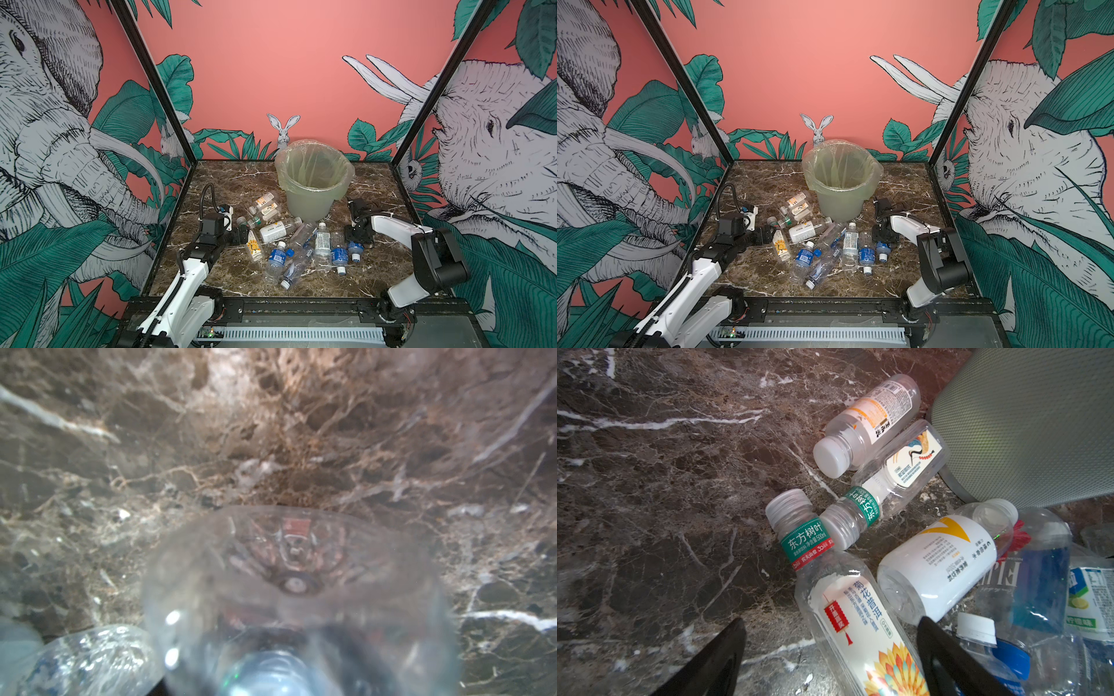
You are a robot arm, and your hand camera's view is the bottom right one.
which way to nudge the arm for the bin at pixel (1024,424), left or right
Right

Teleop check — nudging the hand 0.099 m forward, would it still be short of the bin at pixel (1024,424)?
Yes

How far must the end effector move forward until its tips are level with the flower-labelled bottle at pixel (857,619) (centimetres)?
3.1 cm

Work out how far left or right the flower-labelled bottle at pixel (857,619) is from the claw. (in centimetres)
2.1 cm right

